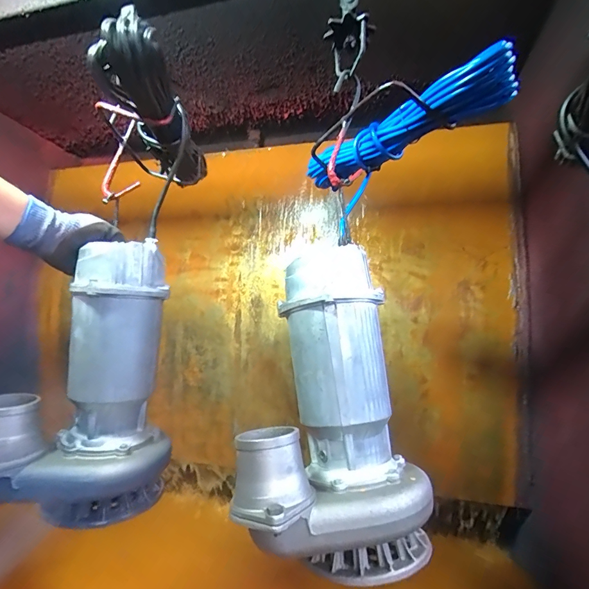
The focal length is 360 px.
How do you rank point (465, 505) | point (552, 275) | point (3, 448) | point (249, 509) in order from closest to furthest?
point (249, 509), point (3, 448), point (552, 275), point (465, 505)

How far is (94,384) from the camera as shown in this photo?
19.66 inches

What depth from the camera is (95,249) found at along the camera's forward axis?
0.513m

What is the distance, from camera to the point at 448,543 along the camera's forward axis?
1.274 meters

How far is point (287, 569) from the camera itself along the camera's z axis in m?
1.189

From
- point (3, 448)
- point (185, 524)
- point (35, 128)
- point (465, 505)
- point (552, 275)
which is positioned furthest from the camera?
point (35, 128)

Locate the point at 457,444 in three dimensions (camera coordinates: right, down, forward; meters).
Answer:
(0.494, 0.455, 1.097)

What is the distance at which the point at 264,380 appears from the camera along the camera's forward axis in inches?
50.97

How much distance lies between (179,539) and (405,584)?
2.453ft

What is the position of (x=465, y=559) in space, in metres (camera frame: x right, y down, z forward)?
(0.560, 0.867, 1.183)

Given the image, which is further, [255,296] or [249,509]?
[255,296]

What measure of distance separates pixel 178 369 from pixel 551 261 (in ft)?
4.254

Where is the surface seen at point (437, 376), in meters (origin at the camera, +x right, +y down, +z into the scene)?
(0.446, 0.255, 1.124)

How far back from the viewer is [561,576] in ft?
3.057

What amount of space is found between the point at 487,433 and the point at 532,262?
0.542 m

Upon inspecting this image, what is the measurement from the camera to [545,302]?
1.043 metres

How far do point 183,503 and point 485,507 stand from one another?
1091 mm

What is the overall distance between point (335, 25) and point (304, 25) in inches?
23.19

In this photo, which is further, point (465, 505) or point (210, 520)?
point (210, 520)

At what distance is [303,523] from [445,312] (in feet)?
3.039

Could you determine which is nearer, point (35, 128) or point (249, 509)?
point (249, 509)

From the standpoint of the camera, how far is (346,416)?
1.416 feet

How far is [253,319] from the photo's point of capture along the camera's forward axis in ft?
4.301
